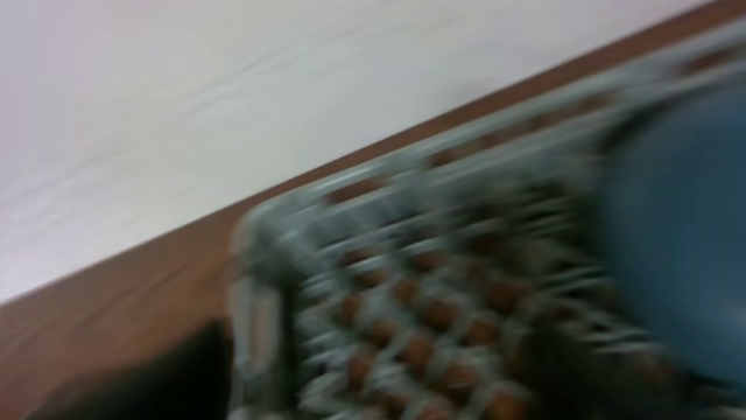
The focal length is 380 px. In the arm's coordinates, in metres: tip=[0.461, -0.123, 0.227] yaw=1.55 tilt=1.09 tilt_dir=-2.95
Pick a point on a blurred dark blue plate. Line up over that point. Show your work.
Blurred dark blue plate: pixel (682, 233)
Going straight down, the gripper lands: below the image
Error right in the image ≈ 0.122 m
Error up in the image ≈ 0.076 m
Image right, in the arm's axes = (cos(yaw), sin(yaw)) = (cos(1.55), sin(1.55)) = (0.021, 1.000)
Image up, in the arm's axes = (-sin(yaw), cos(yaw)) = (-1.000, 0.021)
Move = error right * image right + error up * image up = 0.122 * (0.021, 1.000) + 0.076 * (-1.000, 0.021) = (-0.073, 0.124) m
Goal = tip + move = (0.461, -0.123) + (-0.073, 0.124) = (0.388, 0.001) m
Distance to move = sqrt((-0.073)^2 + 0.124^2) = 0.144 m
Lined up already (within 0.02 m)? 0.144 >= 0.02, so no
